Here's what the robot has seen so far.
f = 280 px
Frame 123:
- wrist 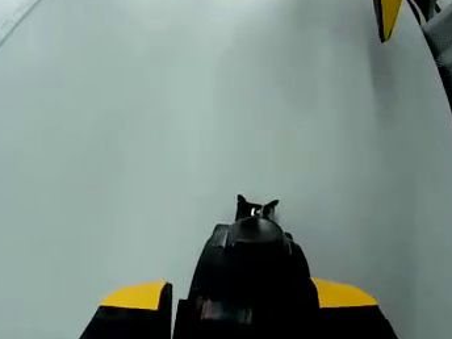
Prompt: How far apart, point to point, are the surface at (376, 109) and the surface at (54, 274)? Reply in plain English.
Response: Estimated: 298 millimeters.

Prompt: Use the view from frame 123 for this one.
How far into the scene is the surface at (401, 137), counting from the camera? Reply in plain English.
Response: Somewhere near 208 millimeters.

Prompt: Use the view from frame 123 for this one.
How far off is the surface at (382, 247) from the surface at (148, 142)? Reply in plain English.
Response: The distance is about 194 millimeters.

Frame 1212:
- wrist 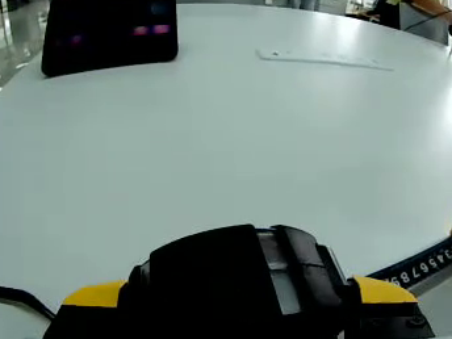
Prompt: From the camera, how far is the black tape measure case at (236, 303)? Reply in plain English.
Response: The camera is 69 millimeters from the black tape measure case at (236, 303).

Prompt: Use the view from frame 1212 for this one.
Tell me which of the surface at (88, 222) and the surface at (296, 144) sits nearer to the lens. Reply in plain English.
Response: I'd say the surface at (88, 222).

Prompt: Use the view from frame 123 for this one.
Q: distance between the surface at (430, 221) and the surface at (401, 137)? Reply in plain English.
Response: That's roughly 78 millimeters.

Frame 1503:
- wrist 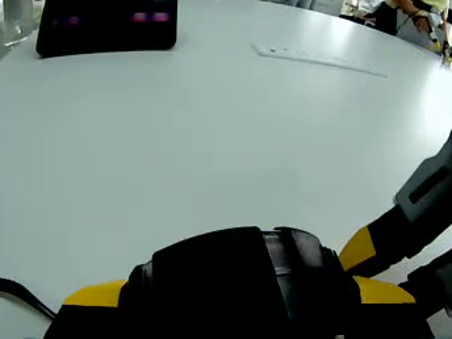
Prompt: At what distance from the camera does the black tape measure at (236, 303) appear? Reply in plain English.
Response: Estimated at 72 millimeters.

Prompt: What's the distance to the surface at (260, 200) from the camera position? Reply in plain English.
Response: Somewhere near 218 millimeters.

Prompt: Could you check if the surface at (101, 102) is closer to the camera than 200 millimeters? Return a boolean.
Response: false

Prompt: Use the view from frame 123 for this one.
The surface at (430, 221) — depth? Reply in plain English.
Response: Its depth is about 178 millimeters.

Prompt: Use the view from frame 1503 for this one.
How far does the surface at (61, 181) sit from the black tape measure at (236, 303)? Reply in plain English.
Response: approx 185 millimeters

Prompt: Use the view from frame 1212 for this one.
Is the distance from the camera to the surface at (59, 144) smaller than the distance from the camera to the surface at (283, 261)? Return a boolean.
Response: false

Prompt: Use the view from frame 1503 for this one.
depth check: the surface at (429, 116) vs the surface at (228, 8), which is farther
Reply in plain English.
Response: It would be the surface at (228, 8).

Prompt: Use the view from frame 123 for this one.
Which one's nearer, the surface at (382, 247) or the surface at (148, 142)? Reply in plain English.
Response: The surface at (382, 247) is the nearer one.

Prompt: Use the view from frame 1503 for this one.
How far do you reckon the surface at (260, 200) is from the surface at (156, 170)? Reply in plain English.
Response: They're about 88 millimeters apart.

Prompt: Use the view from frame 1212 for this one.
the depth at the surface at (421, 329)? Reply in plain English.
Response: It's about 58 millimeters away.

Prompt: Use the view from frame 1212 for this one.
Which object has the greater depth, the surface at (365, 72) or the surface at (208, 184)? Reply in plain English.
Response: Farther: the surface at (365, 72)

